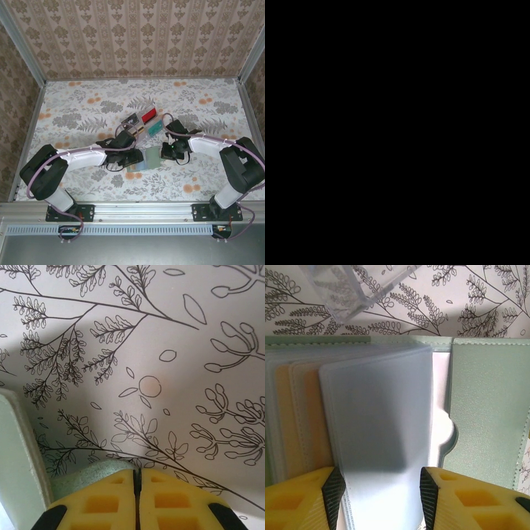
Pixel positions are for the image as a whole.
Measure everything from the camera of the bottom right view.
**Lateral offset, tool tip to the tan card at 317,425 in centimeters?**
2.6 to the left

**up or down, end-effector frame, gripper line to the tan card at 317,425, how far
Report lengths in centimeters.**
2.4 up

